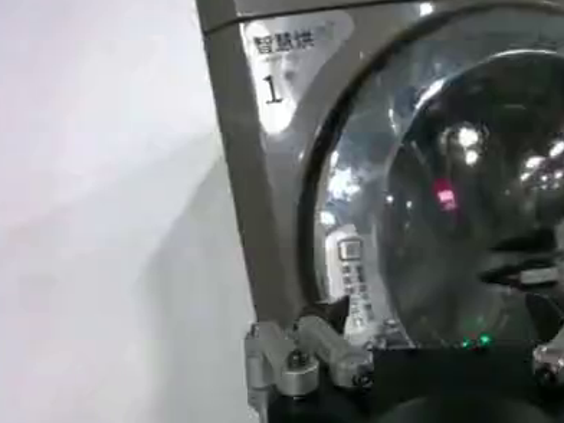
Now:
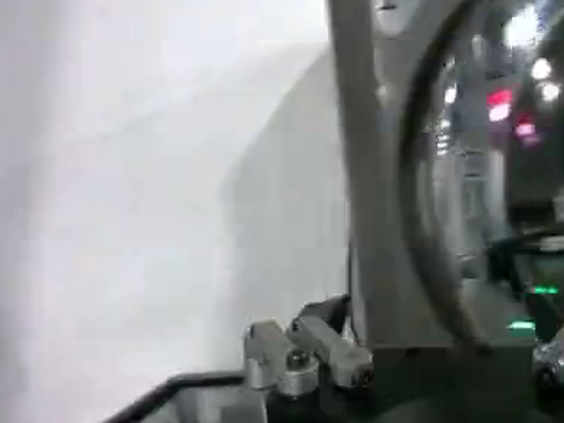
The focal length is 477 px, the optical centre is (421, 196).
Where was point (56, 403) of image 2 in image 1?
out of view
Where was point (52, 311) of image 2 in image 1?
out of view
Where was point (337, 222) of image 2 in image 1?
hidden
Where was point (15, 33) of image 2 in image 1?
out of view
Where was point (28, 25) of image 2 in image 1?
out of view
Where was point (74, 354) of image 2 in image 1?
out of view
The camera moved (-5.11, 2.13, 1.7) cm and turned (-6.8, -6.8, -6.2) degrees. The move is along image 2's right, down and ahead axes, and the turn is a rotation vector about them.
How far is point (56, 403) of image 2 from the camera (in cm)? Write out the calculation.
In image 1: out of view, so can't triangulate
Depth ≈ 109.7 cm
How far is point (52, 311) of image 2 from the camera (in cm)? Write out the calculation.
In image 1: out of view, so can't triangulate
Depth ≈ 110.5 cm
